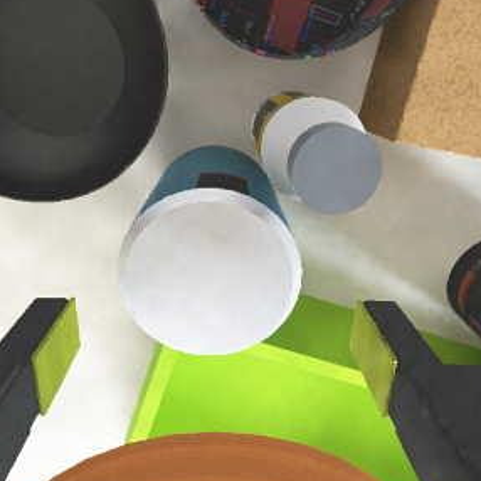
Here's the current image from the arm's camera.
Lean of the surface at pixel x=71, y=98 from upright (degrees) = 90
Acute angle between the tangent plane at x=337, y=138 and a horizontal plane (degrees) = 0
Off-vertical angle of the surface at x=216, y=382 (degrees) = 90
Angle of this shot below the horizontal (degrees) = 69
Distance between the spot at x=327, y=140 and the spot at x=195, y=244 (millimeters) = 61
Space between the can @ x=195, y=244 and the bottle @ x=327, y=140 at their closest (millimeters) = 5
